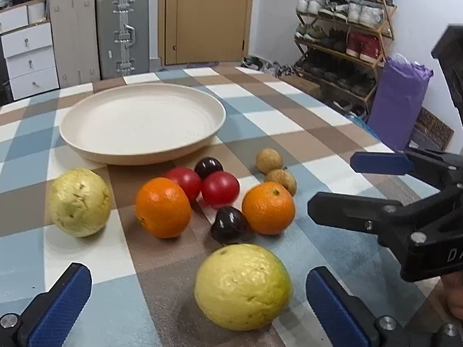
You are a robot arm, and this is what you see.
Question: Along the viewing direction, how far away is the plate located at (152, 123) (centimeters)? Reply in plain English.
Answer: The plate located at (152, 123) has a depth from the camera of 31.7 cm.

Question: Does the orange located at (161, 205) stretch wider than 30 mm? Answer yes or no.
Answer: yes

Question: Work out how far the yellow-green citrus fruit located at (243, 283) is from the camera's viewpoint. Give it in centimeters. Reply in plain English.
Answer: The camera sees the yellow-green citrus fruit located at (243, 283) at a depth of 11.9 cm.

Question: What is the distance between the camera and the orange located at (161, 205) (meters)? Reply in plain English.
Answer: Looking through the camera, the orange located at (161, 205) is about 0.168 m away.

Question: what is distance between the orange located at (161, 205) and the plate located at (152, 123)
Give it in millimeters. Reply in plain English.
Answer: The distance separating the orange located at (161, 205) and the plate located at (152, 123) is roughly 179 mm.

